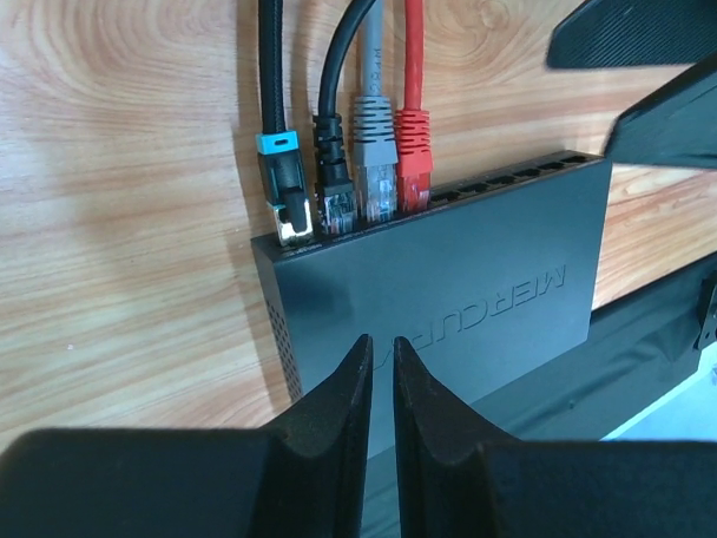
[request] Would the grey plug @ 375,170 remain out ahead of the end effector after it moves 10 cm forward? (yes/no)
[reply] No
[request] How far does the red plug @ 413,158 sit to either side of the jaws? Answer in centimetres. Answer in a sentence.
[reply] For the fingers to line up with the red plug @ 413,158, the hand should shift 1.0 cm right.
[request] How far is the teal-collared black plug @ 283,194 laterally from where the fingertips are? Answer in centimetres. Answer in a sentence.
[reply] The TCP must translate sideways to align with the teal-collared black plug @ 283,194, by 2.9 cm left.
[request] is it lined up with the grey plug @ 375,170 within 2 cm or not
(yes/no)
[reply] No
